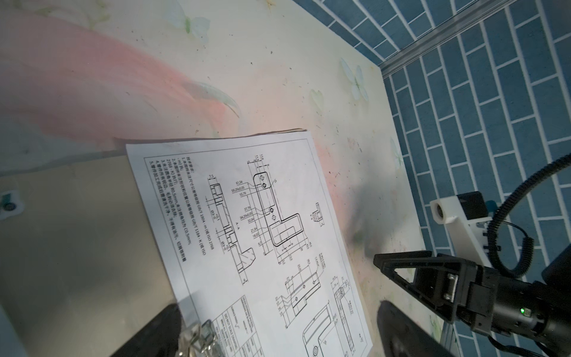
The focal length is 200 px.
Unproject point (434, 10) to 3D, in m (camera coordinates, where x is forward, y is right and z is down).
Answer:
(0.464, 0.361, -0.396)

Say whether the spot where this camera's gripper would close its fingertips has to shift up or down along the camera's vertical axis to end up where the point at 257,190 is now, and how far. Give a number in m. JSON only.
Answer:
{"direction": "up", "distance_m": 0.053}

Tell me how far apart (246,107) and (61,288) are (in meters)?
0.186

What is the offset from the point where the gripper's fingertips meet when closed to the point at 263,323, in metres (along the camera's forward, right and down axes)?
(0.084, -0.013, 0.057)

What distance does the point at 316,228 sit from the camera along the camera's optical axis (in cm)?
25.5

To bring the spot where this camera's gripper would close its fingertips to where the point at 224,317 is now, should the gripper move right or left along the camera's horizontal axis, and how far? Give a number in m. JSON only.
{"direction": "left", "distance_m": 0.041}

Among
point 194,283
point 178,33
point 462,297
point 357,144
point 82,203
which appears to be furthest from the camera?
point 357,144

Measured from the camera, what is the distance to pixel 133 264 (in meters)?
0.123

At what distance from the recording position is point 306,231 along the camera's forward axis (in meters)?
0.240

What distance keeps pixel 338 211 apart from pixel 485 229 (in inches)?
6.64

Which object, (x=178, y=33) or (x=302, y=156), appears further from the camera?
(x=302, y=156)

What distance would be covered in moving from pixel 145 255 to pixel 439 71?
2.519 feet

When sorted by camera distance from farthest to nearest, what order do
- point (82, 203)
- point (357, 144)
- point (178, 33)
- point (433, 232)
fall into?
point (433, 232)
point (357, 144)
point (178, 33)
point (82, 203)

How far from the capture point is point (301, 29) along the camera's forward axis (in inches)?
12.67

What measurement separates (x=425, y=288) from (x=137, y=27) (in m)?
0.370

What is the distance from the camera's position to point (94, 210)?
11.6cm

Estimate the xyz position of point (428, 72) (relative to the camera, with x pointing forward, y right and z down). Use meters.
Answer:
(0.572, 0.429, -0.323)

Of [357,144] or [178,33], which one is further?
[357,144]

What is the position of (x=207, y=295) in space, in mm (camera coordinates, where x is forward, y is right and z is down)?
(149, -53, 71)

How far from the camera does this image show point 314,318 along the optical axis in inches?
8.77

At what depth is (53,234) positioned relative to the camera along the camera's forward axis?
103 millimetres

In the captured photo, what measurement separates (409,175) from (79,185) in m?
0.754

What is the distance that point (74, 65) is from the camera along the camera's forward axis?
0.403 ft

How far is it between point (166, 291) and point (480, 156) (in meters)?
0.727

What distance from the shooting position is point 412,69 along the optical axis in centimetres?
59.6

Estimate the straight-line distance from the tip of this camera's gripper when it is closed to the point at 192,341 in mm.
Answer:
84

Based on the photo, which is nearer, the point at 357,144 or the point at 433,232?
the point at 357,144
